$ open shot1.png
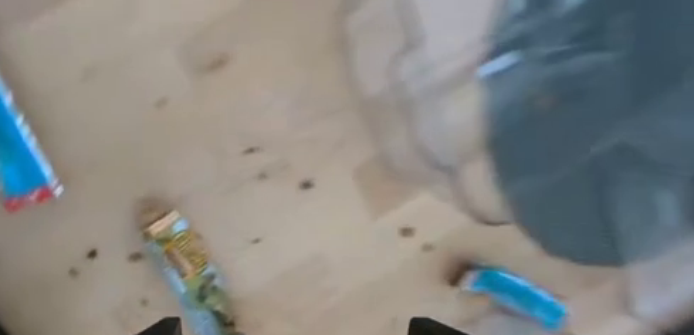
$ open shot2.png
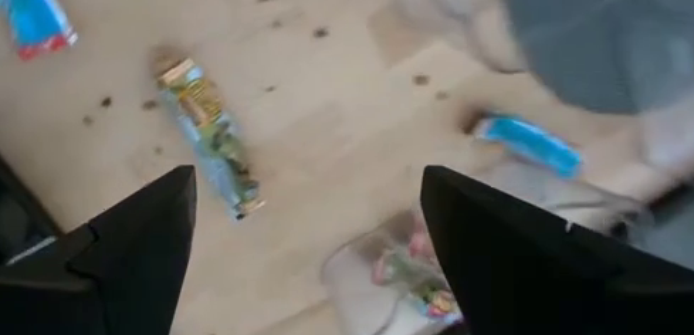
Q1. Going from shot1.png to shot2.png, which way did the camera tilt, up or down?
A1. down

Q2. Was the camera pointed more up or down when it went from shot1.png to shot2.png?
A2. down

